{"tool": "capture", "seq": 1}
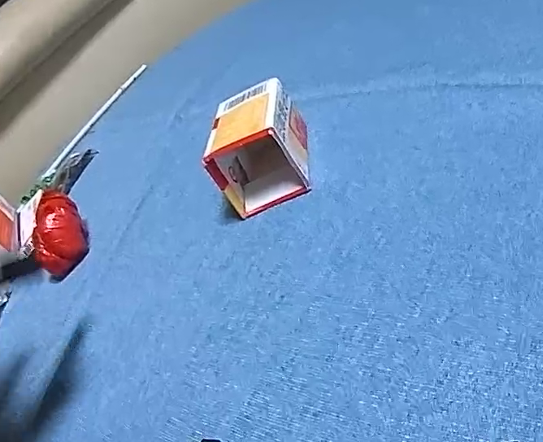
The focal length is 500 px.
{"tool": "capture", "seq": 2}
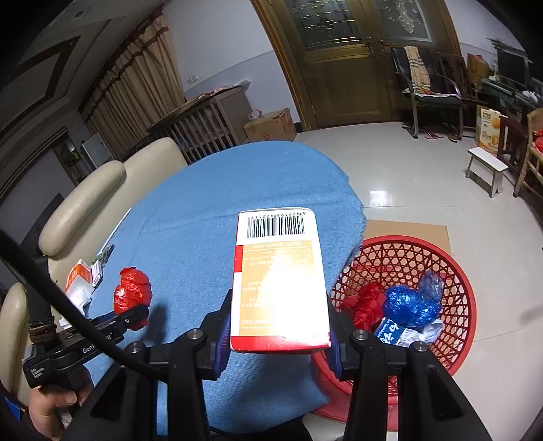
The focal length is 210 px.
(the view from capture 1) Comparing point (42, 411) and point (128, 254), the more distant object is point (128, 254).
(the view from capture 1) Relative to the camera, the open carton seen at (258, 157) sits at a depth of 29.6 cm.
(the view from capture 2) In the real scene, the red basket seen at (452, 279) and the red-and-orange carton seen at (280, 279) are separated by 29.2 cm, point to point.
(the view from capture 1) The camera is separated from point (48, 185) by 59.7 cm.
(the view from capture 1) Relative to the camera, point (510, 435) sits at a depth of 14.4 cm.
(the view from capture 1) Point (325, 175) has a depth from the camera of 30.5 cm.
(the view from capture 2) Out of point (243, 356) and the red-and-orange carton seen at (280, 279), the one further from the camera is point (243, 356).
